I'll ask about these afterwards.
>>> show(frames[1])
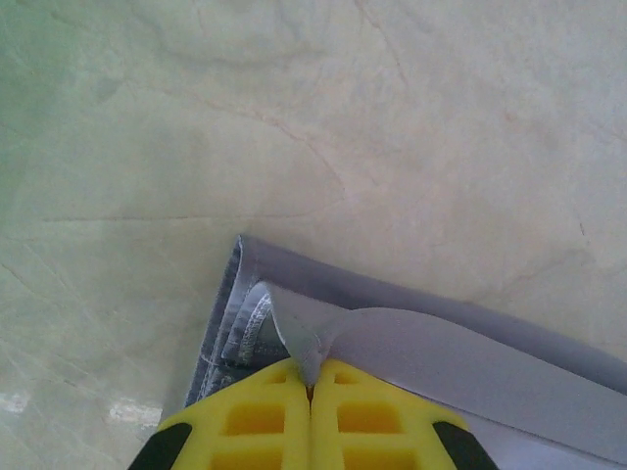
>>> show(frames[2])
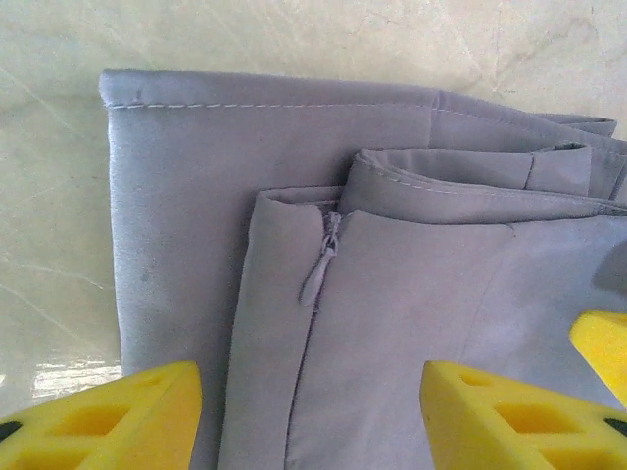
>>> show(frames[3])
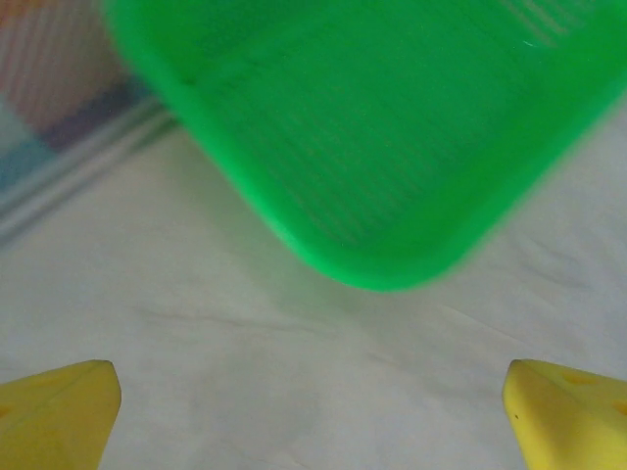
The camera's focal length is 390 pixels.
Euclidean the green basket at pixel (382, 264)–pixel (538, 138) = 15.4 centimetres.
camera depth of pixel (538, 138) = 25.6 centimetres.
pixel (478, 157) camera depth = 33.1 centimetres.
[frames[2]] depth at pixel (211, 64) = 10.2 centimetres.
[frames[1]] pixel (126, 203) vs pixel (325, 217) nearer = Pixel (126, 203).
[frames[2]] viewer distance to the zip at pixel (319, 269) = 11.2 centimetres.
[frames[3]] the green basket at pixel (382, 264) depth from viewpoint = 19.6 centimetres.
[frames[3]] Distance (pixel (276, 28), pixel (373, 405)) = 31.2 centimetres.
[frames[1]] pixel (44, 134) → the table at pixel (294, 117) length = 9.2 centimetres.
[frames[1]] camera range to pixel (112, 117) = 13.9 centimetres.
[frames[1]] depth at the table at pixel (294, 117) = 16.1 centimetres.
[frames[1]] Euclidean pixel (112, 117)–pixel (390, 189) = 12.0 centimetres.
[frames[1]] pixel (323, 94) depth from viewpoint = 16.3 centimetres.
